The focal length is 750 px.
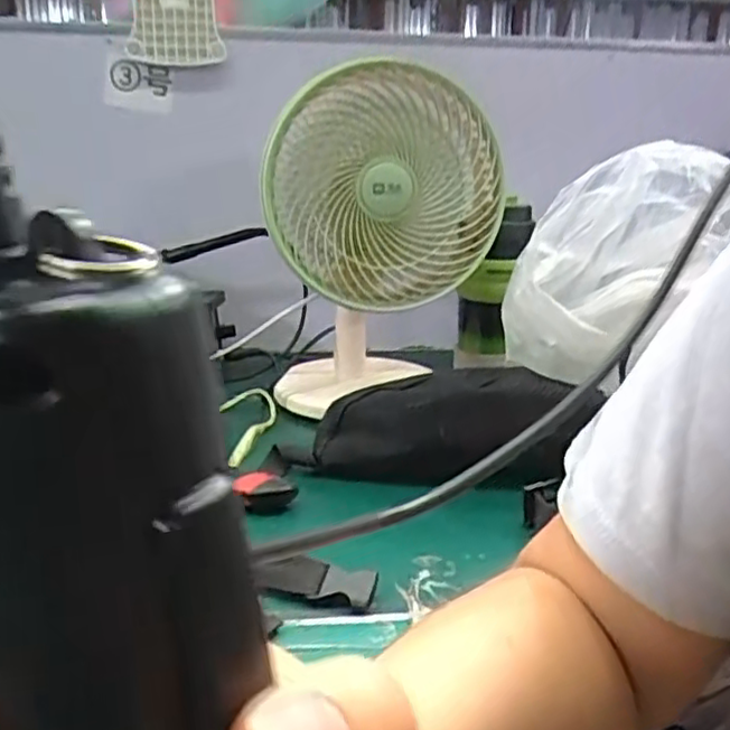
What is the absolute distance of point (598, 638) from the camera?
11.82 inches

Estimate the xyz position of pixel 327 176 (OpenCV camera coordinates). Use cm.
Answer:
(-3.4, -17.3, 68.2)

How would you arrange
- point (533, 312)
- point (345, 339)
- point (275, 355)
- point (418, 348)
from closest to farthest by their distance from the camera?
point (533, 312) → point (345, 339) → point (275, 355) → point (418, 348)

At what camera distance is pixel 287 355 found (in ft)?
2.967

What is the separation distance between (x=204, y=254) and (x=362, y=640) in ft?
1.785

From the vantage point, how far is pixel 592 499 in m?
0.308

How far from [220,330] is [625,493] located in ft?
2.231

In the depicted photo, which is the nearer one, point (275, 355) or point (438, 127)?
point (438, 127)

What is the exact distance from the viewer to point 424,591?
18.76 inches

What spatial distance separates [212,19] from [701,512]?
0.786 m

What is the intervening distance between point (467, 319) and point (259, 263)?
0.261 metres

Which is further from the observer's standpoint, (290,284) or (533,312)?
(290,284)

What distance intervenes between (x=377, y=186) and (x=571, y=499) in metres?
0.438

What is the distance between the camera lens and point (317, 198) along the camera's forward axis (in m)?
0.680

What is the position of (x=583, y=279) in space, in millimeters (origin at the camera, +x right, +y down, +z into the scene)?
(213, -83, 725)

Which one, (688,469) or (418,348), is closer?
(688,469)

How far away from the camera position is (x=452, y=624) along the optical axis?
283 millimetres

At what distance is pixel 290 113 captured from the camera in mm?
657

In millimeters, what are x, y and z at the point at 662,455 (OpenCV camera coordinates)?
(114, 35, 286)

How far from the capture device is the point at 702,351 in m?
0.280

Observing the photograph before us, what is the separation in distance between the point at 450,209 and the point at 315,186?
13.4 centimetres

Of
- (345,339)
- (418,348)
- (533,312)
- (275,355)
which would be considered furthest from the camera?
(418,348)

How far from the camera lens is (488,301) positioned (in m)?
0.849
